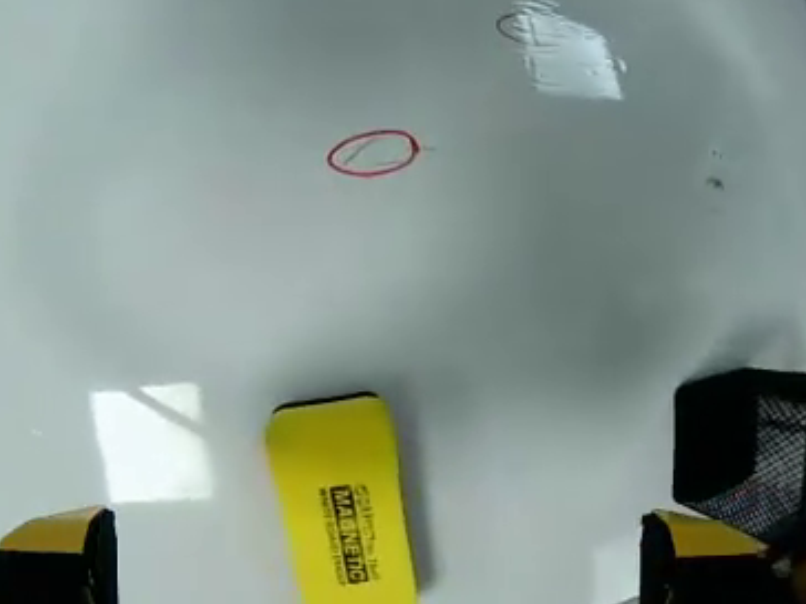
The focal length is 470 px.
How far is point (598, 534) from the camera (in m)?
0.208
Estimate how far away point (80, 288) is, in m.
0.189
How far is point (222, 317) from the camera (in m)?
0.196
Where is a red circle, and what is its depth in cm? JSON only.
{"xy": [359, 140], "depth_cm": 20.5}
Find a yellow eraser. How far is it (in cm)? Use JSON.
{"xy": [335, 445], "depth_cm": 17.1}
